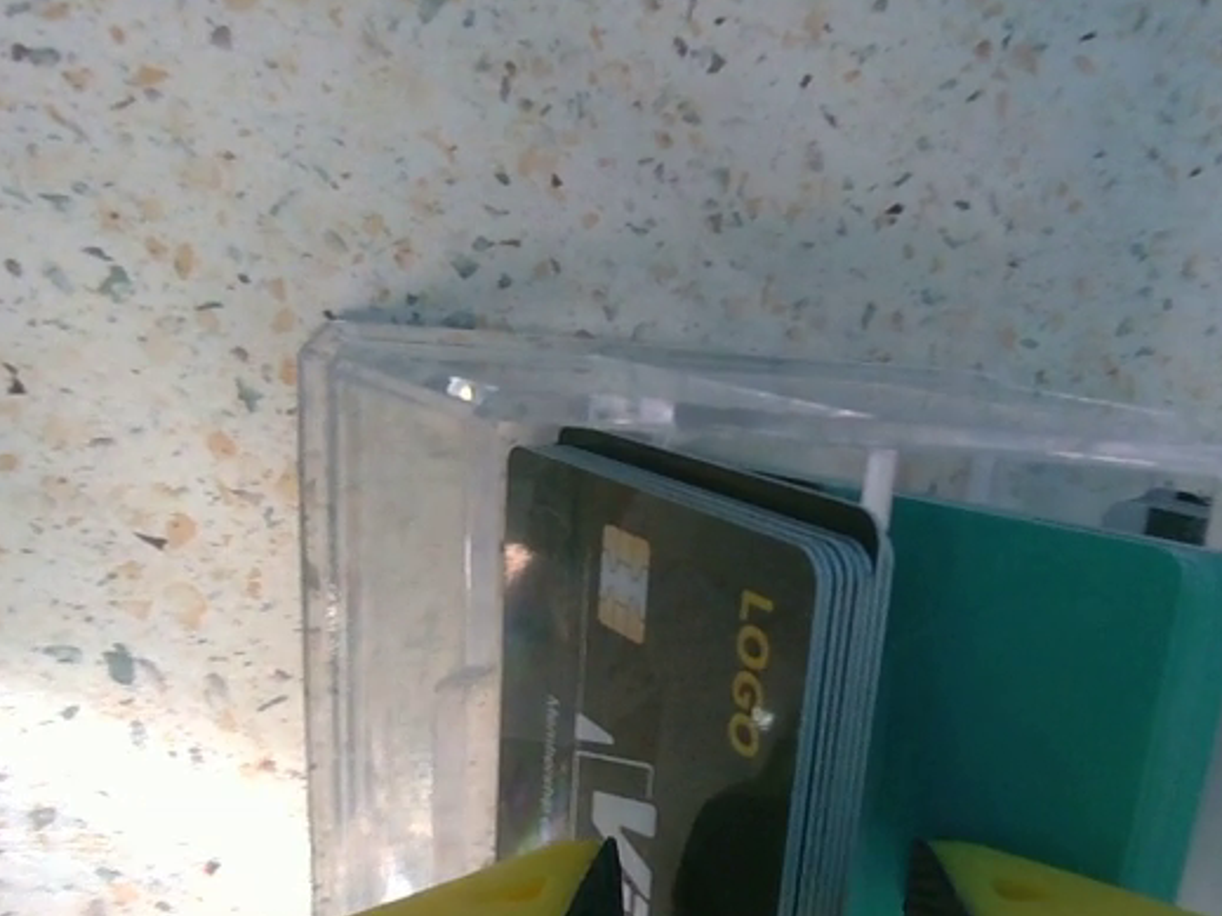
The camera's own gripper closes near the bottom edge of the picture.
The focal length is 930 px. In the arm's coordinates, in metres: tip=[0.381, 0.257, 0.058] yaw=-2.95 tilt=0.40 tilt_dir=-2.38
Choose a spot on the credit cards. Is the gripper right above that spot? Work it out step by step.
Credit cards: pixel (681, 653)
Where the gripper would land: (765, 886)
Error right in the image ≈ -0.007 m
Error up in the image ≈ 0.025 m
Image right, in the arm's axes = (cos(yaw), sin(yaw)) = (cos(-2.95), sin(-2.95)) = (-0.982, -0.190)
Image up, in the arm's axes = (-sin(yaw), cos(yaw)) = (0.190, -0.982)
Move = error right · image right + error up · image up = -0.007 · (-0.982, -0.190) + 0.025 · (0.190, -0.982) = (0.012, -0.023) m
Goal = tip + move = (0.381, 0.257) + (0.012, -0.023) = (0.393, 0.234) m
Length of the move = √(0.012² + (-0.023)²) = 0.026 m
Lined up (within 0.02 m)? 0.026 ≥ 0.02, so no
